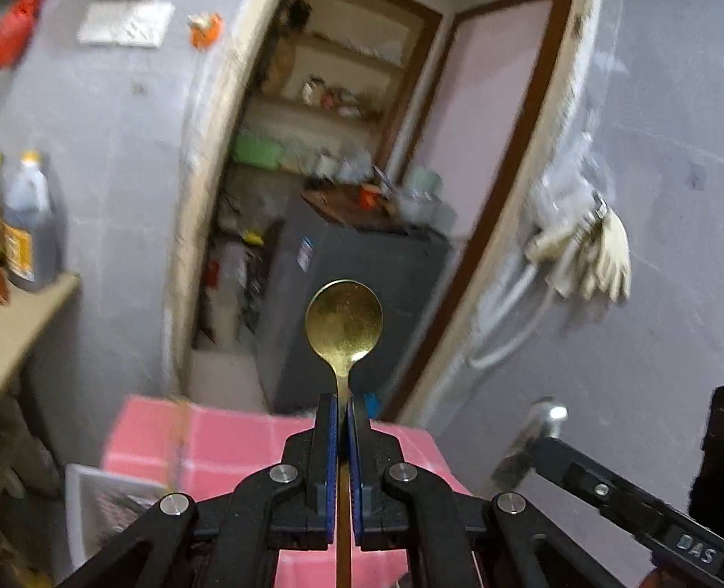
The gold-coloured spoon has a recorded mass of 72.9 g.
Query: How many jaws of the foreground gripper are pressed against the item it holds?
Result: Two jaws are pressed against the item.
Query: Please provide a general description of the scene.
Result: A black gripper holds a gold-coloured spoon in front of a pink patterned surface in a room with grey walls. Beyond a doorway, there is a dark cabinet-like appliance with items on top and shelves holding various household goods. Pale gloves and a clear plastic bag hang on the wall to the right.
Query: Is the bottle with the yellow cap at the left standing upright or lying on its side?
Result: The bottle is standing upright.
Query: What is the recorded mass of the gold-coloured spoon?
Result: The recorded mass of the gold-coloured spoon is 72.9 g.
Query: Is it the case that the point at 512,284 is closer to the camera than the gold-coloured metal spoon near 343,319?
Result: no
